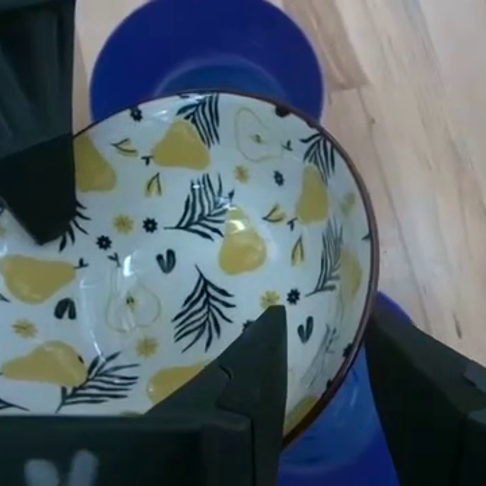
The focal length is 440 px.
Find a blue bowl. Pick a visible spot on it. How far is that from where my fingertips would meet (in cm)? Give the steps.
Where the fingertips would meet: at (325, 320), depth ≈ 10.9 cm
Blue bowl: at (191, 45), depth ≈ 25.6 cm
Ahead = object depth - fingertip depth = 25.6 - 10.9 = 14.7 cm
Right of the fingertips ≈ -6.5 cm
Down from the fingertips ≈ -13.7 cm
Distance = √(ahead² + right² + down²) = √(14.7² + (-6.5)² + (-13.7)²) = 21.1 cm
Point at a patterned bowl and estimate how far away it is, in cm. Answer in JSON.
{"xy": [223, 230], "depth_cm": 14.7}
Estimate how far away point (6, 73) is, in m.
0.118
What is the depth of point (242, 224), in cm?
14.7
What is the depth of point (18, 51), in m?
0.117
